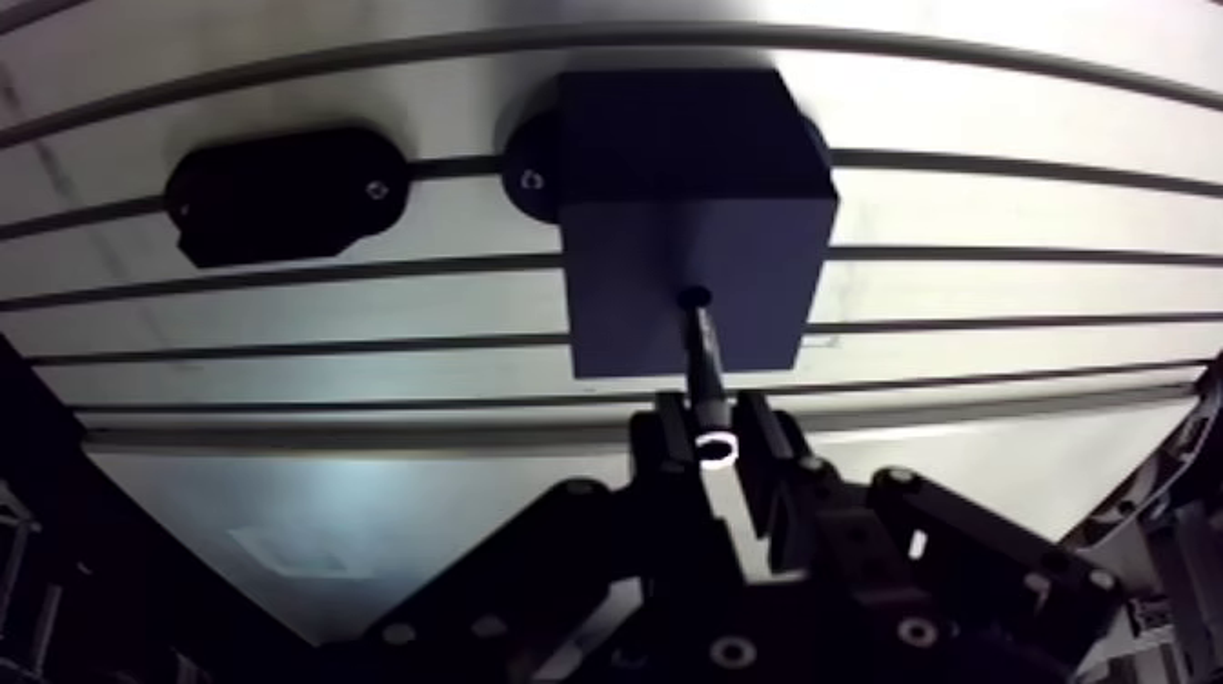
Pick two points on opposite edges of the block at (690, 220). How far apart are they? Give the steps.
Physical span ≈ 7.3 cm
Edges: (559, 226), (834, 214)
Span in pixels = √((834 − 559)² + (226 − 214)²) = 275 px
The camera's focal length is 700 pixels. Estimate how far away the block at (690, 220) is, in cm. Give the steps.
Distance = focal length × physical span ÷ span in pixels = 700 × 7.3 ÷ 275 = 18.6 cm
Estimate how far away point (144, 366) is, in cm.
33.5
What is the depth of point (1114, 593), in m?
0.09
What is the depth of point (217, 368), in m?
0.34
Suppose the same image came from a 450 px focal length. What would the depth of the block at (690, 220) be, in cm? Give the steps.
Distance = focal length × physical span ÷ span in pixels = 450 × 7.3 ÷ 275 = 11.9 cm
